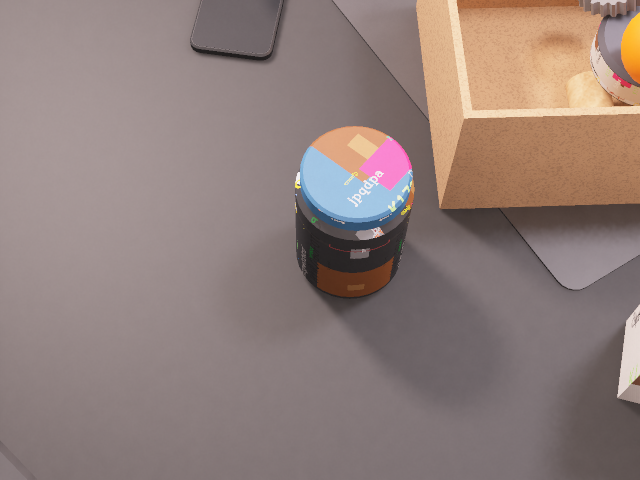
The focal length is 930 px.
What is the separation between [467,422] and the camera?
2.074 ft

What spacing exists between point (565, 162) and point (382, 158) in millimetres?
147

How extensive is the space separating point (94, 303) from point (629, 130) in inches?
15.40

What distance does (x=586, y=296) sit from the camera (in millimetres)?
677

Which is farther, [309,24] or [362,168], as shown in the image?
[309,24]

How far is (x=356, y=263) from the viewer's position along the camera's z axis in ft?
2.020

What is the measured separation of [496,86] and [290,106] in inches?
6.65

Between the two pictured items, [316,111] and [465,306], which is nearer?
[465,306]

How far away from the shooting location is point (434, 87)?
71.4 centimetres

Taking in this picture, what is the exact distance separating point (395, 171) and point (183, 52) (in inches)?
10.72

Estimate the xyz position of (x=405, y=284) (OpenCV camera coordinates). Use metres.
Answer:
(0.063, 0.033, 0.679)

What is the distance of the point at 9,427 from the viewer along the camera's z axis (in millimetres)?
626

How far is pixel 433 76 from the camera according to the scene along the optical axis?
0.717 metres

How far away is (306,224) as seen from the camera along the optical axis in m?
0.601

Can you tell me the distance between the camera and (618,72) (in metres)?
0.686

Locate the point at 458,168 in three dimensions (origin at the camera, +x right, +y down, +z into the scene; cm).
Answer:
(9.8, -5.0, 65.5)

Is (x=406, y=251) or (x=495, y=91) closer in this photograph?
(x=406, y=251)
